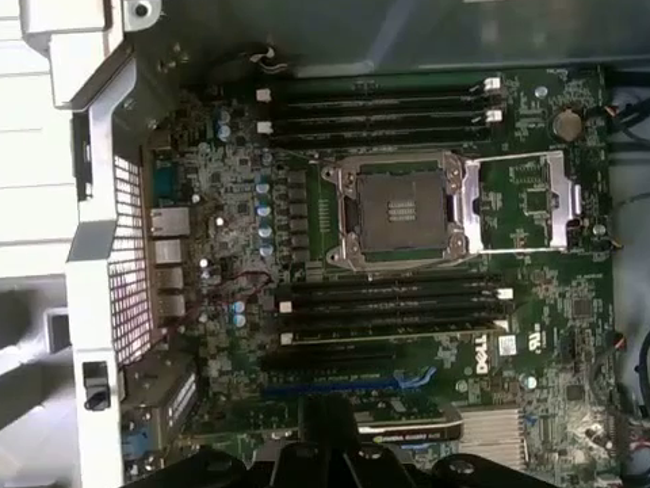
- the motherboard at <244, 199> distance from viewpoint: 0.35 m.
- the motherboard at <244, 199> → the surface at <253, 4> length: 0.15 m.
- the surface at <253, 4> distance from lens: 0.22 m.
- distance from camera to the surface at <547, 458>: 0.37 m.
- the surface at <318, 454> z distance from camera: 0.11 m.
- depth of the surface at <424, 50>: 0.33 m.
